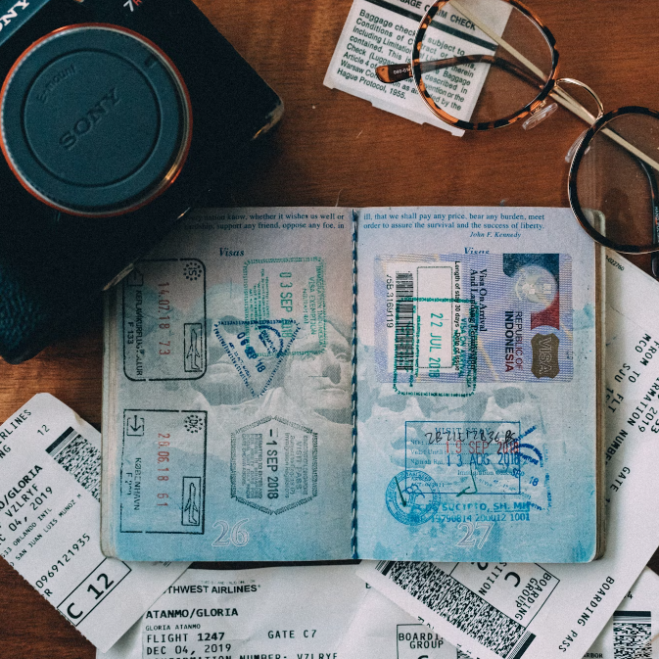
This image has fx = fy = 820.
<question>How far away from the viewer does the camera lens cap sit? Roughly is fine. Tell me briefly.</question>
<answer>Around 24 centimeters.</answer>
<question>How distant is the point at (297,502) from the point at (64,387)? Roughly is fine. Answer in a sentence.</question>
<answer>The distance is about 9 centimeters.</answer>
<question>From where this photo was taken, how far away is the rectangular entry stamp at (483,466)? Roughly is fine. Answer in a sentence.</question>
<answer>It's about 30 centimeters away.</answer>
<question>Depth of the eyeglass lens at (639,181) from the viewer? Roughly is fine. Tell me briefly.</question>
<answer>Estimated at 30 centimeters.</answer>
